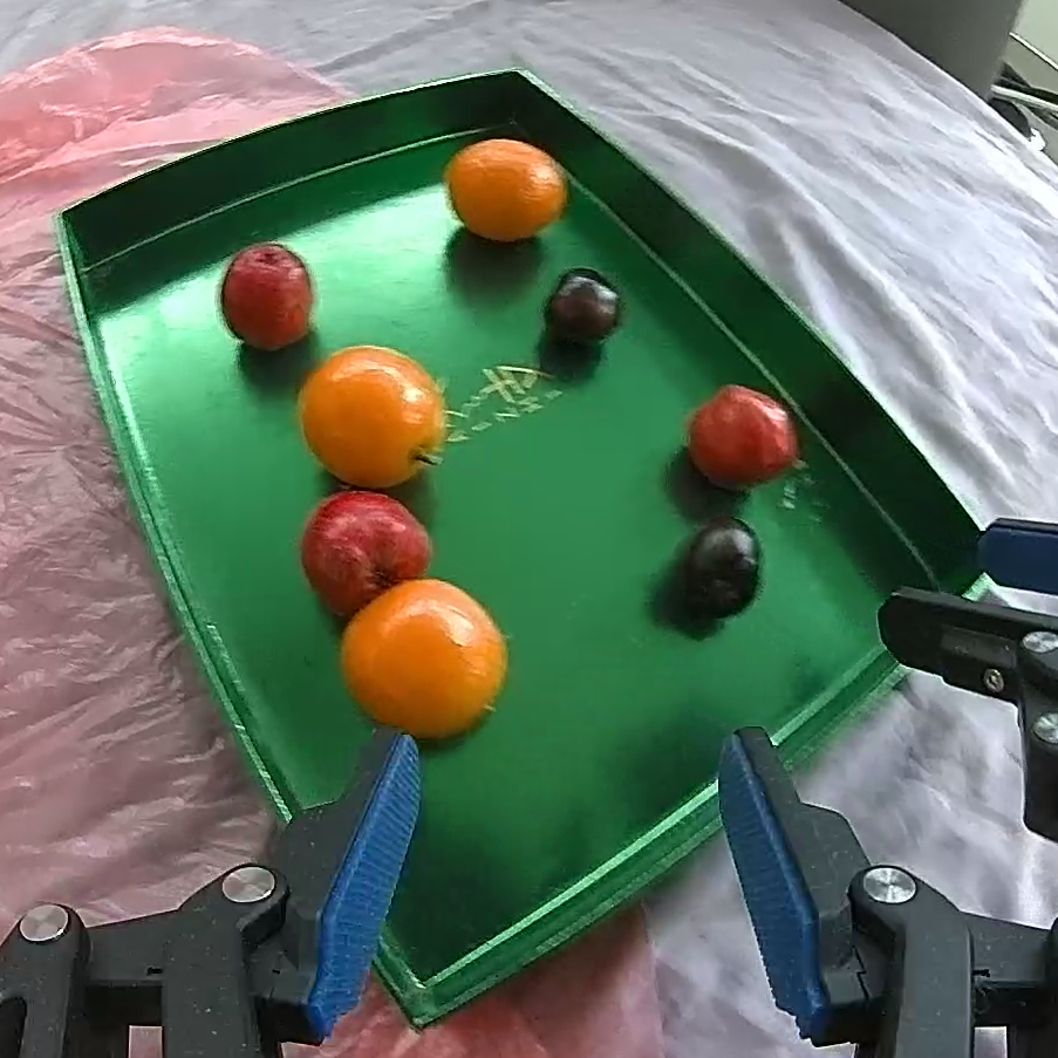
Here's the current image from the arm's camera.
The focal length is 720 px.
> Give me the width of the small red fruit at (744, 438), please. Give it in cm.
My estimate is 3.3 cm.
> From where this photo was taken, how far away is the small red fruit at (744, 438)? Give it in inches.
Approximately 8.4 in.
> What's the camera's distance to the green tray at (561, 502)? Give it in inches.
About 8.7 in.
